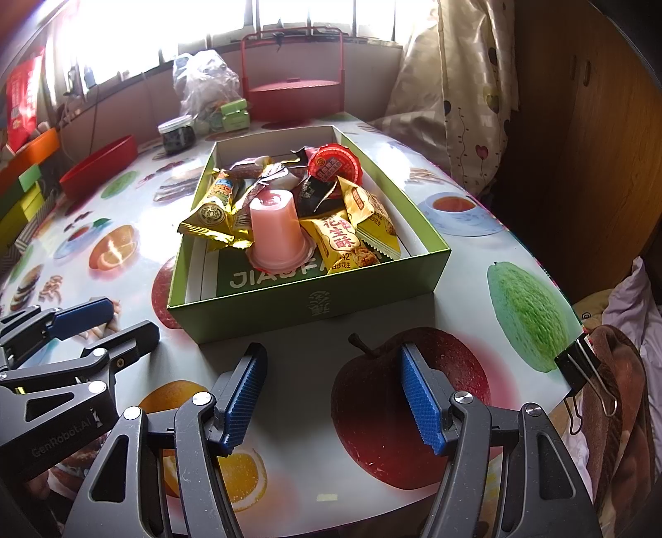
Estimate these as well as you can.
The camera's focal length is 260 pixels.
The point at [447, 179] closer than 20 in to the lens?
Yep

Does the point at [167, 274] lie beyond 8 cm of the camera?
Yep

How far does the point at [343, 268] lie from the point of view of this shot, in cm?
The point at [343, 268] sits about 14.0 cm away.

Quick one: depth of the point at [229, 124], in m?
About 0.384 m from the camera.

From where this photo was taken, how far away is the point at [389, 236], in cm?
Maybe 16.0 cm.

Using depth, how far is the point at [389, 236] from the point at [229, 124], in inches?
Close to 16.3 in.

